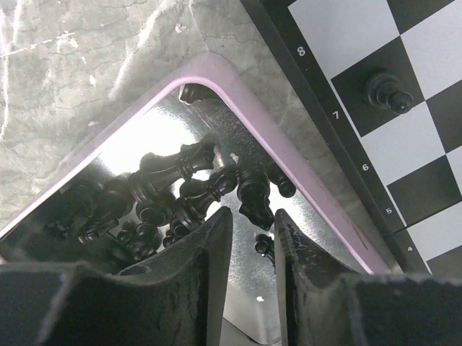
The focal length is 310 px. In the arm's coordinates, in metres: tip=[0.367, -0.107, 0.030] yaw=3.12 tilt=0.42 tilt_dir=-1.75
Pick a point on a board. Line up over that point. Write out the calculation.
Board: at (456, 166)
Where the gripper would land: (252, 211)
Gap right in the picture ≈ 0.102 m
Gap up in the picture ≈ 0.018 m
Picture right, in the arm's axes = (cos(yaw), sin(yaw)) = (cos(3.12), sin(3.12)) = (-1.000, 0.022)
Picture up, in the arm's axes = (-sin(yaw), cos(yaw)) = (-0.022, -1.000)
Move = gap right * picture right + gap up * picture up = 0.102 * (-1.000, 0.022) + 0.018 * (-0.022, -1.000) = (-0.102, -0.016) m
Target = tip + move = (0.367, -0.107) + (-0.102, -0.016) = (0.265, -0.123) m
Distance to move = sqrt((-0.102)^2 + (-0.016)^2) = 0.103 m
Already lined up (within 0.02 m)? 0.103 >= 0.02, so no
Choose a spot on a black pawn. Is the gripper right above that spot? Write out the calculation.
Black pawn: at (286, 190)
Where the gripper would land: (252, 211)
Gap right in the picture ≈ 0.017 m
Gap up in the picture ≈ 0.003 m
Picture right, in the arm's axes = (cos(yaw), sin(yaw)) = (cos(3.12), sin(3.12)) = (-1.000, 0.022)
Picture up, in the arm's axes = (-sin(yaw), cos(yaw)) = (-0.022, -1.000)
Move = gap right * picture right + gap up * picture up = 0.017 * (-1.000, 0.022) + 0.003 * (-0.022, -1.000) = (-0.017, -0.003) m
Target = tip + move = (0.367, -0.107) + (-0.017, -0.003) = (0.350, -0.110) m
Distance to move = sqrt((-0.017)^2 + (-0.003)^2) = 0.017 m
Lined up (within 0.02 m)? 0.017 < 0.02, so yes
